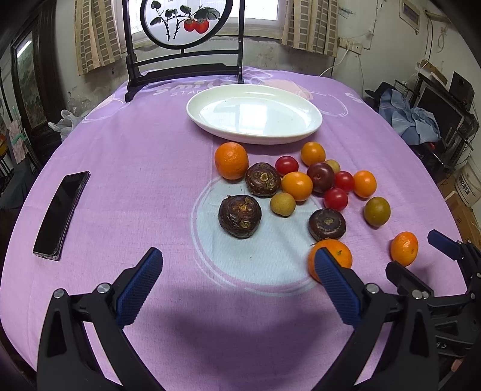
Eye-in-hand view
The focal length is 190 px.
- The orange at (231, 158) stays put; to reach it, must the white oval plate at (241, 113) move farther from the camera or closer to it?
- Closer
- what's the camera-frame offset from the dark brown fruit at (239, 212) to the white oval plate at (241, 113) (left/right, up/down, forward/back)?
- 5 mm to the right; 181 mm up; 161 mm forward
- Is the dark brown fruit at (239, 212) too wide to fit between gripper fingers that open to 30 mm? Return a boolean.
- True
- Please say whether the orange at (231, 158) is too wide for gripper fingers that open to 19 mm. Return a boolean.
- True
